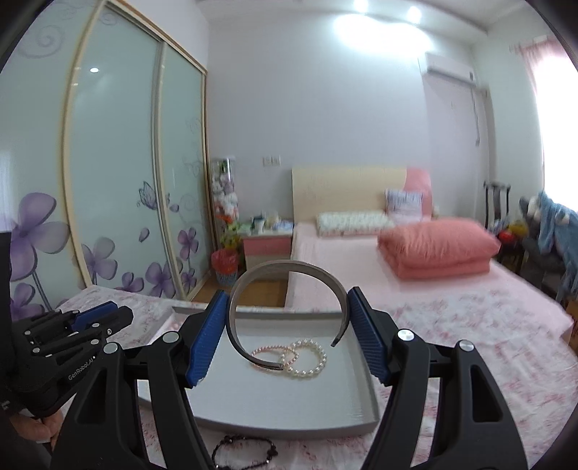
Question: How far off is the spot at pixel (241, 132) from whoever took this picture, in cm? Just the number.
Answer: 208.8

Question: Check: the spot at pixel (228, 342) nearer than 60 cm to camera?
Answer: yes

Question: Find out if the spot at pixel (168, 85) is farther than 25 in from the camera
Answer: yes

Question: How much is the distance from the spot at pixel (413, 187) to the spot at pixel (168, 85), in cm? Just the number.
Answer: 247.1

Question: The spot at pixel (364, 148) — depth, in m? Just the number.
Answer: 2.050

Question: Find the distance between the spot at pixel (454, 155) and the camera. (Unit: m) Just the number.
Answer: 1.954

